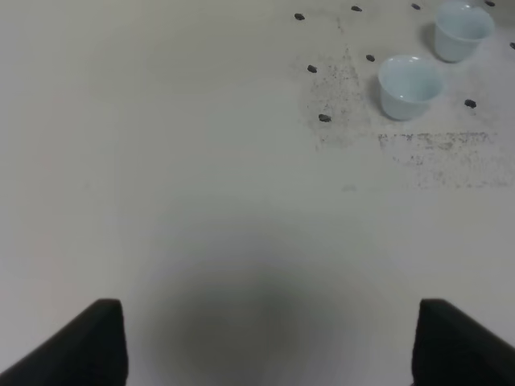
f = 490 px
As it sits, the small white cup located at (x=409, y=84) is 1.5 in tall.
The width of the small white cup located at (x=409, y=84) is 2.0 in.
